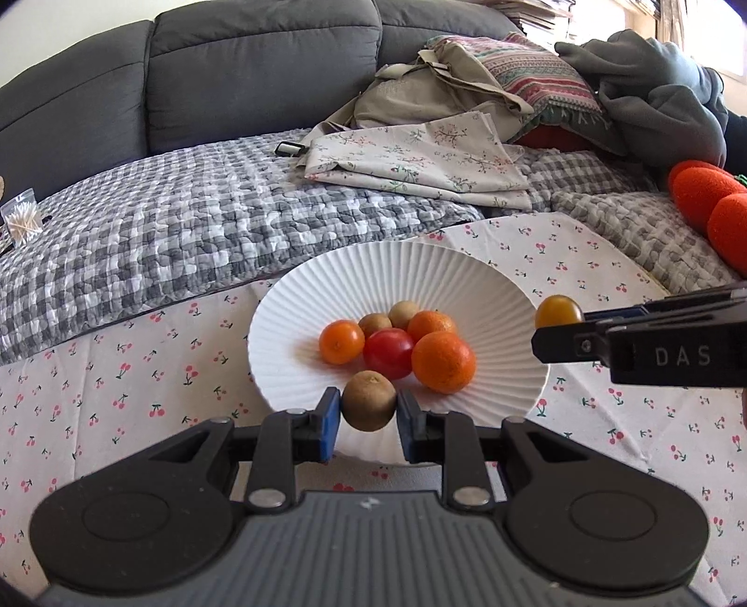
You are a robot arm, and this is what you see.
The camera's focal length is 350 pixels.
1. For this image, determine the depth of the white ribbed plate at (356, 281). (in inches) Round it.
Close to 12 inches.
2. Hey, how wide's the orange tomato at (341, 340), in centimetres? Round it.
Just about 3 centimetres.
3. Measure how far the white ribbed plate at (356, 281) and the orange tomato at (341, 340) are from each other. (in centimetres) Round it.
The distance is about 8 centimetres.
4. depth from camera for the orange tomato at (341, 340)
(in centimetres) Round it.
The depth is 23 centimetres.
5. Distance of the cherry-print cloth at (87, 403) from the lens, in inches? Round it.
9 inches or so.
